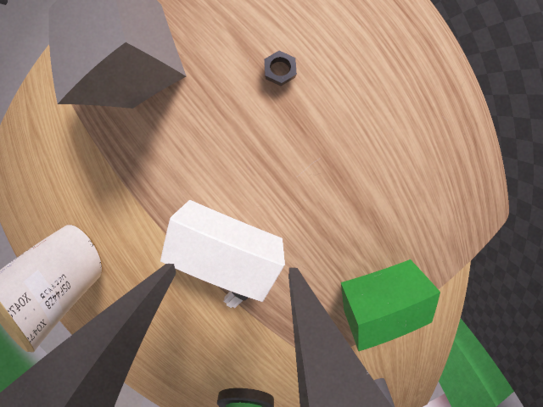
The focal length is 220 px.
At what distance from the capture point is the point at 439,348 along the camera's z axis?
0.773ft

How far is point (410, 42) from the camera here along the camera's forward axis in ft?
0.38

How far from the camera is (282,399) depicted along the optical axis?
10.26 inches

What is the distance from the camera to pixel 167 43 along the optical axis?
10.4 centimetres

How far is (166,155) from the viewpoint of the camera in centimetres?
14.4

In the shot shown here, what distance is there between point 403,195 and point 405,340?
20.8 cm

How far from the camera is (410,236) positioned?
165mm

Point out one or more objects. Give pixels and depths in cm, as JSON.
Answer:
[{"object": "block", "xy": [389, 303], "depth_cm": 13.7}, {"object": "nut", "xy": [283, 59], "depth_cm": 11.9}, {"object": "can", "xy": [52, 282], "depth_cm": 10.4}, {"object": "box", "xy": [223, 251], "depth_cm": 12.6}]

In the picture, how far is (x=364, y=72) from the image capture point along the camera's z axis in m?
0.13

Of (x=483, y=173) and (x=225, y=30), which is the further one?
(x=483, y=173)

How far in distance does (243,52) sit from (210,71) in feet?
0.08

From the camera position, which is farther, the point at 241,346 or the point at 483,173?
the point at 241,346

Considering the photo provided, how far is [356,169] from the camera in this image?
5.80 inches

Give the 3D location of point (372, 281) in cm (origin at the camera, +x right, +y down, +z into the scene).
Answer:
(8.4, 6.6, 16.5)

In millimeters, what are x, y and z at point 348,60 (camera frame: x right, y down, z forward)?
(52, -97, 123)

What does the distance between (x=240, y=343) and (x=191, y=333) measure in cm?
5.5

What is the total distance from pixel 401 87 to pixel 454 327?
13.46 inches
